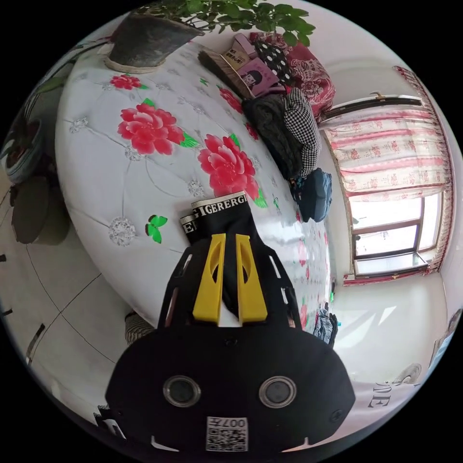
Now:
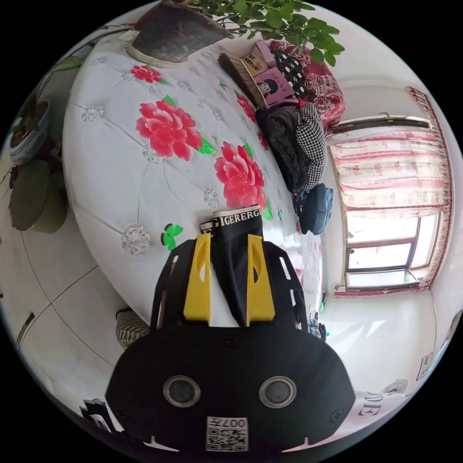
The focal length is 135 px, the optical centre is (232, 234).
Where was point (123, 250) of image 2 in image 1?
[111, 242]
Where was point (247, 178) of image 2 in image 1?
[235, 167]
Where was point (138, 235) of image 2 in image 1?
[123, 227]
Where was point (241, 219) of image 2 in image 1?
[225, 207]
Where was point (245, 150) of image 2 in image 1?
[231, 141]
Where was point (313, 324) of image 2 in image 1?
[324, 315]
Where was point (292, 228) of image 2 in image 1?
[291, 217]
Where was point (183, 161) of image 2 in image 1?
[164, 156]
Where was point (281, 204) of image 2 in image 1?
[277, 192]
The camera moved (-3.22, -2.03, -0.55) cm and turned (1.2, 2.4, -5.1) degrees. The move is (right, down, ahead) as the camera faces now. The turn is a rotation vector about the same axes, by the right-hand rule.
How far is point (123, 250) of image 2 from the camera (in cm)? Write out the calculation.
In image 1: (111, 242)
Lens distortion: too large to triangulate
Depth by eye ≈ 13.1 cm
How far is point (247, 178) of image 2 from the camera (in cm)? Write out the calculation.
In image 1: (235, 167)
Lens distortion: too large to triangulate
Depth by eye ≈ 36.4 cm
